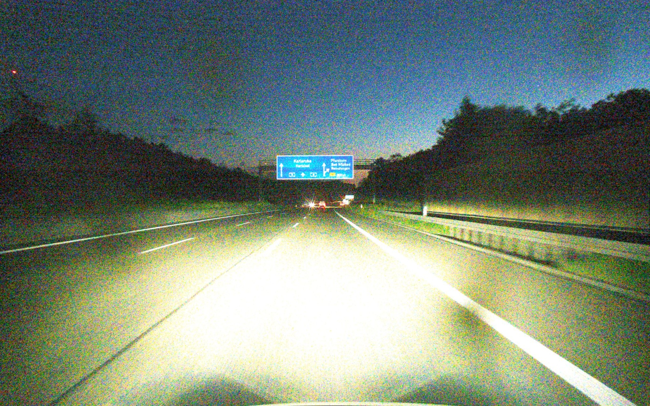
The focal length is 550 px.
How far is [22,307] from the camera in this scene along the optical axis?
7790 millimetres

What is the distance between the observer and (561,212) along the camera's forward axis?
17.8m

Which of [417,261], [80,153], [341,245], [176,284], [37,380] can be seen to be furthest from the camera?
[80,153]

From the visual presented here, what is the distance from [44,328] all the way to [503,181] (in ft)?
65.8

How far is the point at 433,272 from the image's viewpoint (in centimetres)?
1225

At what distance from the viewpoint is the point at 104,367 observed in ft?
16.5

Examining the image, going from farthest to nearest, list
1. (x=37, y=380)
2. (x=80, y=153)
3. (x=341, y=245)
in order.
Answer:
1. (x=80, y=153)
2. (x=341, y=245)
3. (x=37, y=380)

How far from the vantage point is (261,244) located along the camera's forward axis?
1924cm

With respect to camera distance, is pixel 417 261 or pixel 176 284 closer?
pixel 176 284

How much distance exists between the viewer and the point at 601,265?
11.5m

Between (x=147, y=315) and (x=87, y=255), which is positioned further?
(x=87, y=255)

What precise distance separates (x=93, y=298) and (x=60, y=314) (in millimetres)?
1290

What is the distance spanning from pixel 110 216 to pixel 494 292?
21080 millimetres

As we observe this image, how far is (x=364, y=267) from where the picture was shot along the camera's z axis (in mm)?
13113

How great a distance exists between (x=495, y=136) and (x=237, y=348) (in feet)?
148

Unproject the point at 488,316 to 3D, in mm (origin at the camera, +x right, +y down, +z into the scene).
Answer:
(2176, 1528, 7520)

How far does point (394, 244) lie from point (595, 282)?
32.8ft

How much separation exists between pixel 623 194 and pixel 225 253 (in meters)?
10.9

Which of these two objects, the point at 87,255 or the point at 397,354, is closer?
the point at 397,354

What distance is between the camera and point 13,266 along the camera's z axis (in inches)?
486

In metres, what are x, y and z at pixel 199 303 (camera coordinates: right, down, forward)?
(-1.96, 1.48, 8.20)

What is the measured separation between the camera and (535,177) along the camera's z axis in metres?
19.8

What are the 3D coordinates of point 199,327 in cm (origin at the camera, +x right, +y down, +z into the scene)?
(-159, 148, 666)
